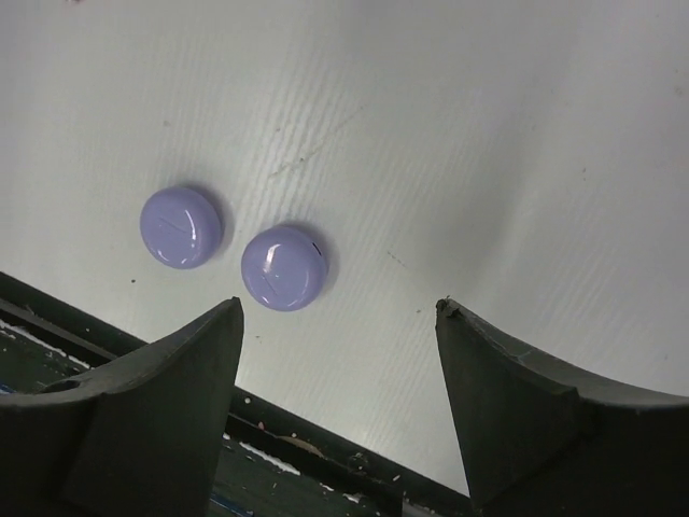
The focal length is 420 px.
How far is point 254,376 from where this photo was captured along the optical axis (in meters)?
0.283

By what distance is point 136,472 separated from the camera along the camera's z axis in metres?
0.072

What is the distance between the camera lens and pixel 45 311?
31.5 centimetres

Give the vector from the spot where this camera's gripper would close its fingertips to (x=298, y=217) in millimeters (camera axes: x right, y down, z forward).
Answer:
(-24, -42, 93)

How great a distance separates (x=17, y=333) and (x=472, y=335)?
357 millimetres

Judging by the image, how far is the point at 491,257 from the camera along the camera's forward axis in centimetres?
22.5

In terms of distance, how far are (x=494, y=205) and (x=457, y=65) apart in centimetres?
7.1

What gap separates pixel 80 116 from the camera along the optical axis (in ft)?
0.843

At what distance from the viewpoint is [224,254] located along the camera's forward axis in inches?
10.29

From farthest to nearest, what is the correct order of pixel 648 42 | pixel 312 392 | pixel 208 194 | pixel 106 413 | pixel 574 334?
pixel 312 392
pixel 208 194
pixel 574 334
pixel 648 42
pixel 106 413

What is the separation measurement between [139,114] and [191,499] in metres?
0.223

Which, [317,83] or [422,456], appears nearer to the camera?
[317,83]

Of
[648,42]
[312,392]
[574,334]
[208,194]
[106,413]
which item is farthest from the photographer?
[312,392]

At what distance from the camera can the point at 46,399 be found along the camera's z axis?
0.061 meters

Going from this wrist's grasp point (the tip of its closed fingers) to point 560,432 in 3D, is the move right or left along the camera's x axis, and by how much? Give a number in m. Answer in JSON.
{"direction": "right", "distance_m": 0.036}

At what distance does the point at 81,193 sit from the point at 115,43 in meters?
0.097

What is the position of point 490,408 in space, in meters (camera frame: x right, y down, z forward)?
(0.034, 0.034, 0.096)

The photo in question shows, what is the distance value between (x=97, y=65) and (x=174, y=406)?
24.0cm

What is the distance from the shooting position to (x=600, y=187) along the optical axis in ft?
0.667

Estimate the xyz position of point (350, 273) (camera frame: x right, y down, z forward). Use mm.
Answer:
(4, 8, 246)

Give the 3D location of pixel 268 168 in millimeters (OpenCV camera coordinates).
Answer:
(-43, -52, 239)

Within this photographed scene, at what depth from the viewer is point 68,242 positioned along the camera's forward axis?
0.288 m

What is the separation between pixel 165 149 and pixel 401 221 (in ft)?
0.481

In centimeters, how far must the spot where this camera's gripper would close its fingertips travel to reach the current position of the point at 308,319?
11.5

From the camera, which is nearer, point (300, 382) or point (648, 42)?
point (648, 42)

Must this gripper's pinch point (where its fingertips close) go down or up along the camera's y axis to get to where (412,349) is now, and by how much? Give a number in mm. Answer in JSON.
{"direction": "down", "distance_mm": 37}

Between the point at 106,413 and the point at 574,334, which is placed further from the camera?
the point at 574,334
